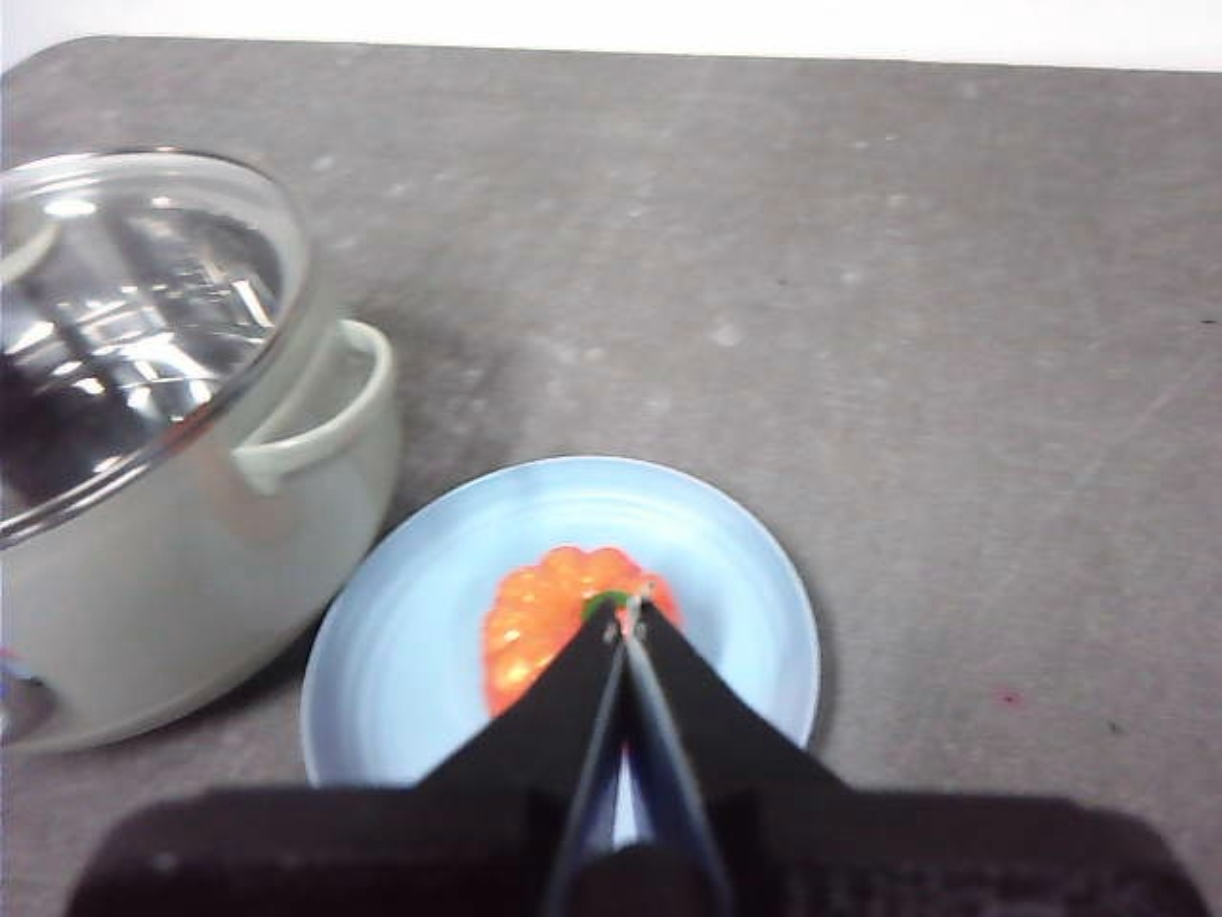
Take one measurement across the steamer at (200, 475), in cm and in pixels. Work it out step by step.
Actual size ≈ 23.7 cm
Endpoints: (200, 155), (200, 707)
Apparent size = 707 − 155 = 552 px
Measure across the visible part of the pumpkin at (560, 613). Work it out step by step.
Actual size ≈ 6.8 cm
Endpoints: (482, 654), (647, 570)
Apparent size = √((647 − 482)² + (654 − 570)²) = 185 px
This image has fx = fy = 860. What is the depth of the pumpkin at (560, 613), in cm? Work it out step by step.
Distance = focal length × actual size ÷ apparent size = 860 × 6.8 ÷ 185 = 31.6 cm
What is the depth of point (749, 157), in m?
0.606
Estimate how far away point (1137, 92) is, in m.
0.612
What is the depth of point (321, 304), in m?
0.329
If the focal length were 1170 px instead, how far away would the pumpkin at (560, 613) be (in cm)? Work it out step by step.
Distance = focal length × actual size ÷ apparent size = 1170 × 6.8 ÷ 185 = 43.0 cm
